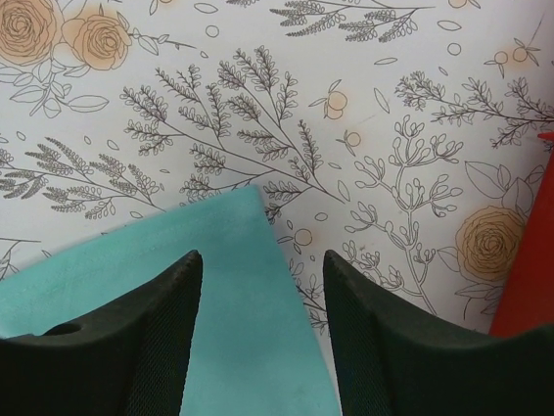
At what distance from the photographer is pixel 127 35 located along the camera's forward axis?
18.4 cm

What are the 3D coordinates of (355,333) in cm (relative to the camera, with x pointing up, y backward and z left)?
(-3.0, -9.3, -1.9)

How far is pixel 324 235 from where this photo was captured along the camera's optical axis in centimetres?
19.6

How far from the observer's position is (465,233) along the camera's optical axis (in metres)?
0.196

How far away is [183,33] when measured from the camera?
0.184m

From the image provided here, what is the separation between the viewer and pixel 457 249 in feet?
0.647

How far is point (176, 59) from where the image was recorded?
0.185 meters

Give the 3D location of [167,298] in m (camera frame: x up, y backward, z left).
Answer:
(-0.023, -0.096, 0.028)

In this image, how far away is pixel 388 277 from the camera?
19.9 cm

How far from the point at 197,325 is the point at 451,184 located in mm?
148

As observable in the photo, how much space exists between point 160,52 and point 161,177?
0.061m

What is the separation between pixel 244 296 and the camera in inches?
7.86

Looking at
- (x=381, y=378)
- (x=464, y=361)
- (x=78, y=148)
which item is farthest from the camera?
(x=78, y=148)

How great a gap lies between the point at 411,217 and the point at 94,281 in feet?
0.546

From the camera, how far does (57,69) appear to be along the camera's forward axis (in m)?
0.186

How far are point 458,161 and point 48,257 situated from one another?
21.6 cm

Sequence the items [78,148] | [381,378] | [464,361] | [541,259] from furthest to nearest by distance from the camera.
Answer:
[78,148] → [541,259] → [381,378] → [464,361]

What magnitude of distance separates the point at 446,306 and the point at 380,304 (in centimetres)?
13.0

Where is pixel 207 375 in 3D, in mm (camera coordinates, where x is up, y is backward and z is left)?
(-88, -200, 36)

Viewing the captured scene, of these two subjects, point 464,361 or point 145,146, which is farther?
point 145,146

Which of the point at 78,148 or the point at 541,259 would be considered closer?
the point at 541,259

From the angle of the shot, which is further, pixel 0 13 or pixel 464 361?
pixel 0 13

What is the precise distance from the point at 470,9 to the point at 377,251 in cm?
12.4
